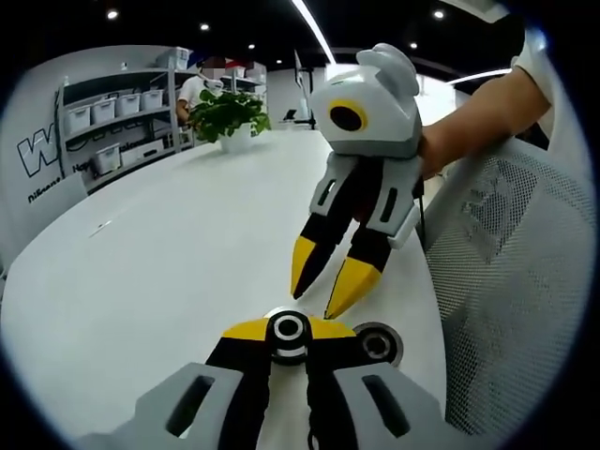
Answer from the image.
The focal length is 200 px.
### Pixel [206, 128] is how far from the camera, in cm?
Around 68.8 centimetres.

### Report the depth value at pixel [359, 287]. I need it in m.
Estimated at 0.120 metres.

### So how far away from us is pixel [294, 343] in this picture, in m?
It's roughly 0.113 metres from the lens.

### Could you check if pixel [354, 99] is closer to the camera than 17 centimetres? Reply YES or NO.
YES

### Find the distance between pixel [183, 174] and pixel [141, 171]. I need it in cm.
Around 51.7 centimetres.

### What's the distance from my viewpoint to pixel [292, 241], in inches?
Somewhere near 9.3 inches.

